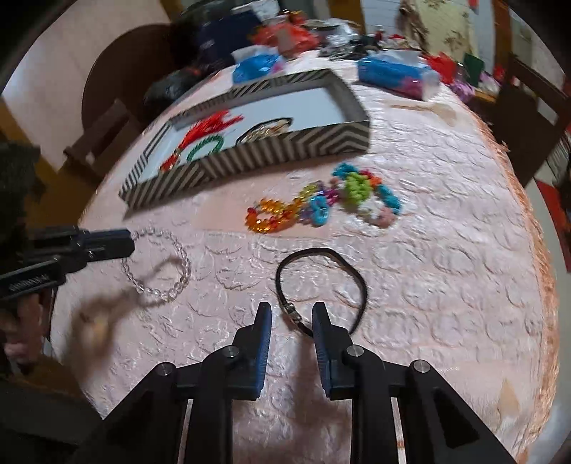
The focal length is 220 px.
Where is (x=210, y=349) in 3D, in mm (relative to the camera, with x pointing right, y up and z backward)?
(-56, -70, -142)

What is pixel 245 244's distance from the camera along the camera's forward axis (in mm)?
179

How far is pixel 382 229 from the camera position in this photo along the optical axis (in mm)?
155

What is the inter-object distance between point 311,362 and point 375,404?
3.05 inches

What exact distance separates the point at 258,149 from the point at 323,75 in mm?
244

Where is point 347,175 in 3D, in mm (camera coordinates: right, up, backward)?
(52, 67, -178)

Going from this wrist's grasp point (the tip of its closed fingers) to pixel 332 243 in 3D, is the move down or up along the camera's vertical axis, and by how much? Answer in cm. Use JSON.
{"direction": "up", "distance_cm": 4.4}

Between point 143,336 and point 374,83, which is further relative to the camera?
point 374,83

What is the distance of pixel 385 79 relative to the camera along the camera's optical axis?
0.255 metres

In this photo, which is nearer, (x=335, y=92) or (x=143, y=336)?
(x=143, y=336)

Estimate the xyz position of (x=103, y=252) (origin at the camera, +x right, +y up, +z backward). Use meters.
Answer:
(-0.139, 0.001, -0.124)

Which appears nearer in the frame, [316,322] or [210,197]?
[316,322]

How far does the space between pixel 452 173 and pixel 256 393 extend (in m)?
0.238

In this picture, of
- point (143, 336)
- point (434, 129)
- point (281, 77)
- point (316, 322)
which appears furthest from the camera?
point (281, 77)

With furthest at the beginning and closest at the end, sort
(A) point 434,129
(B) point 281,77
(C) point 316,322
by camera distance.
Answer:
(B) point 281,77
(A) point 434,129
(C) point 316,322

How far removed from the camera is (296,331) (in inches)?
5.35

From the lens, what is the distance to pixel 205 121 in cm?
33.4

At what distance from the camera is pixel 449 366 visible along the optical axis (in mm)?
97

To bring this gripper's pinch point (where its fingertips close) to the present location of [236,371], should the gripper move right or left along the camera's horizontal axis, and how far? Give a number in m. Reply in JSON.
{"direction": "left", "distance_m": 0.020}

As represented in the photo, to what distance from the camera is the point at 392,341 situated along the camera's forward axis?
11.7 cm

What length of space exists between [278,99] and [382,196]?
280 millimetres

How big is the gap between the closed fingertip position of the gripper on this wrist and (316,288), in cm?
2.8

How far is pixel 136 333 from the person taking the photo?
0.535ft

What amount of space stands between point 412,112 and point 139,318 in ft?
1.353

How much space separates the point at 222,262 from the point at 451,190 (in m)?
0.215

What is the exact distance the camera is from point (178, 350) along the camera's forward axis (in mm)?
147

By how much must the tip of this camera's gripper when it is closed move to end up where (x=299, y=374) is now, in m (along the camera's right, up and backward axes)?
(0.007, -0.038, 0.008)
